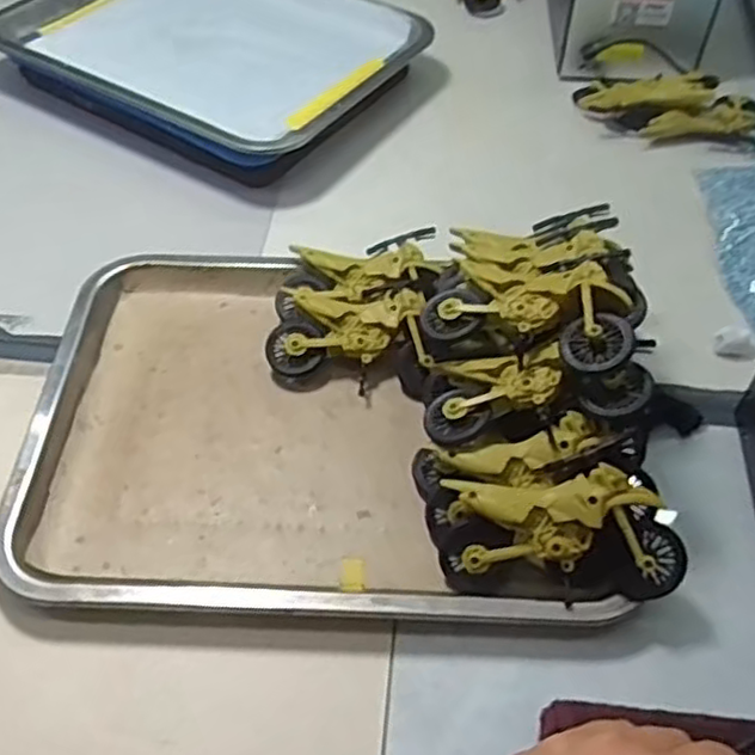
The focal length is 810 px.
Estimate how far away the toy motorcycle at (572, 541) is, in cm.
41.3
